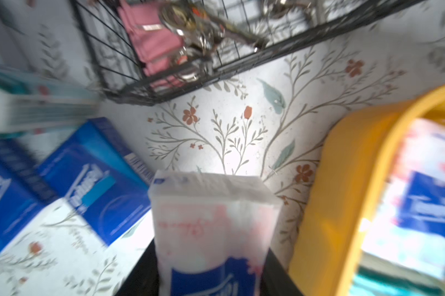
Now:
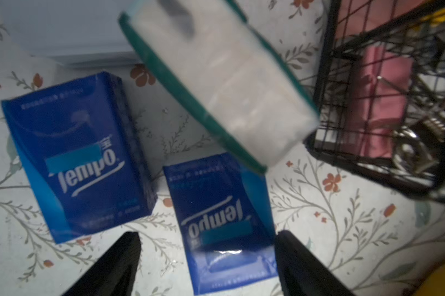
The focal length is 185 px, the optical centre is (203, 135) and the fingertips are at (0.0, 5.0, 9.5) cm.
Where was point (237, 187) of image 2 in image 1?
[86, 156]
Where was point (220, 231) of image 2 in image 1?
[94, 192]
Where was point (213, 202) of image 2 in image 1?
[76, 175]
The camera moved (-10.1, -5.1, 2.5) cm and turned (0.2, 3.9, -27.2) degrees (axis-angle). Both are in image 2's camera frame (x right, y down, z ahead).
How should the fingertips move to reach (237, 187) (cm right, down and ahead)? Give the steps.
Match in image 1: (86, 156)
Lens distortion: small
Corrected for the turn = (86, 156) rotated by (-0.2, -3.9, 27.2) degrees = (71, 96)
Parallax in x = 71 - 237 = -166 px
Pixels from centre = 71 - 203 = -132 px
Depth = (focal length · move right - pixels from centre · move ahead) / parallax = (185 · (-10.1) - (-132) · 2.5) / (-166) = (-1868.5 - (-330)) / (-166) = -1538.5 / (-166) = 9.3 cm
Right of the camera ≈ 1.7 cm
Down from the camera ≈ 2.4 cm
Offset = (right, down, depth) - fingertips = (1.7, 2.4, 9.3) - (0.0, 5.0, 9.5) = (1.7, -2.6, -0.2) cm
Would the fingertips close on that exact spot? no
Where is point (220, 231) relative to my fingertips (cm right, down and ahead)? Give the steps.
Match in image 1: (94, 192)
Lens distortion: small
Corrected for the turn = (94, 192) rotated by (-0.2, -3.9, 27.2) degrees = (61, 134)
Parallax in x = 61 - 220 = -159 px
Pixels from centre = 61 - 203 = -142 px
Depth = (focal length · move right - pixels from centre · move ahead) / parallax = (185 · (-10.1) - (-142) · 2.5) / (-159) = (-1868.5 - (-355)) / (-159) = -1513.5 / (-159) = 9.5 cm
Right of the camera ≈ 0.8 cm
Down from the camera ≈ 4.7 cm
Offset = (right, down, depth) - fingertips = (0.8, 4.7, 9.5) - (0.0, 5.0, 9.5) = (0.8, -0.3, 0.0) cm
Would the fingertips close on that exact spot? yes
